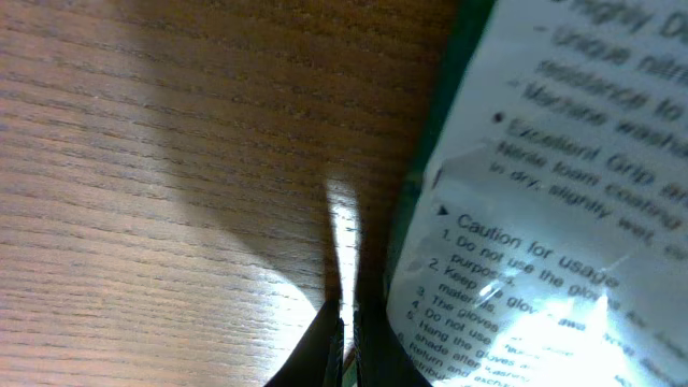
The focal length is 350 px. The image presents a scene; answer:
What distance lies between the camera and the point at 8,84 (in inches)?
2.39

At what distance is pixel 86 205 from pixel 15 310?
0.045 meters

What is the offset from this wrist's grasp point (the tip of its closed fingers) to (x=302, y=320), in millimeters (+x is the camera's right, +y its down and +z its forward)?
(-11, 2, 2)

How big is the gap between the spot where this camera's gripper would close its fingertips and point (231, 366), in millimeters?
42

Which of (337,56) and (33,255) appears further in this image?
(33,255)

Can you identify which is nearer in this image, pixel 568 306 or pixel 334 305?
pixel 568 306

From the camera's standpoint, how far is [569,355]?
0.071 meters

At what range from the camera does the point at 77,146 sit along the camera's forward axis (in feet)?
0.221

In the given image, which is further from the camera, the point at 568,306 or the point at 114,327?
the point at 114,327

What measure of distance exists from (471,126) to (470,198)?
1.3cm

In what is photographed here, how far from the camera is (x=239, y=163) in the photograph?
7.1 centimetres

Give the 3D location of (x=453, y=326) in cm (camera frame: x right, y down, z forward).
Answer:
(2.3, 2.8, 7.4)

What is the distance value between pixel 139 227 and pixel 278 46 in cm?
5.2

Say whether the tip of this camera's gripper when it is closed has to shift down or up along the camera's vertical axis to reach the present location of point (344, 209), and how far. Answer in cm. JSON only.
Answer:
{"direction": "up", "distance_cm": 3.0}

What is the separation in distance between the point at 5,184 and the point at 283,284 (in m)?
0.062

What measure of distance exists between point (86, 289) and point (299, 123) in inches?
2.82

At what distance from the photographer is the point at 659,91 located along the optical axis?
2.04 inches

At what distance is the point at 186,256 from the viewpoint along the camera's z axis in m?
0.083

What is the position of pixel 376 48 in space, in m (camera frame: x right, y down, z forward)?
(0.005, -0.025, 0.060)

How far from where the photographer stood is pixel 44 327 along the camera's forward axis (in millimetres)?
95

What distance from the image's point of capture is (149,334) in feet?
0.323

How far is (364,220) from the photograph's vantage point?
0.262 feet

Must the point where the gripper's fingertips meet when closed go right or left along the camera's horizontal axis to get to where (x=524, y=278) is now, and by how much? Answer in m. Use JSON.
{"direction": "right", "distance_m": 0.035}

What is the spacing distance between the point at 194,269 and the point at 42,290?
4.0 centimetres

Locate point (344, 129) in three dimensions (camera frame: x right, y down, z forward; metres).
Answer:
(0.000, -0.012, 0.068)
